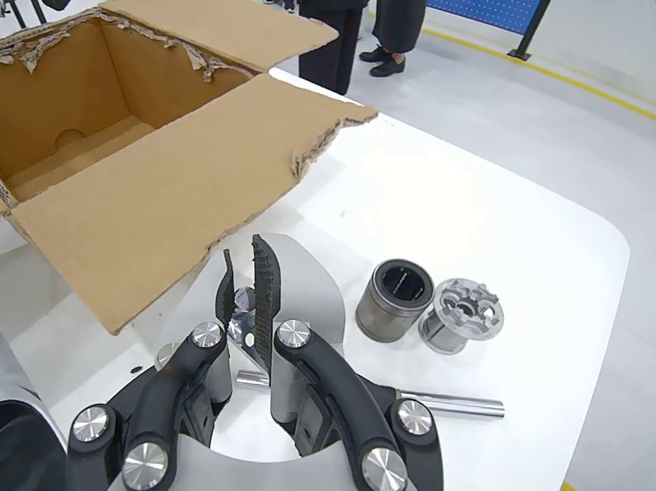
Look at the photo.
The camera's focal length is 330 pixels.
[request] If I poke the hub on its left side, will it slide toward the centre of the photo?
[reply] no
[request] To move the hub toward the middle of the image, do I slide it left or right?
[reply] left
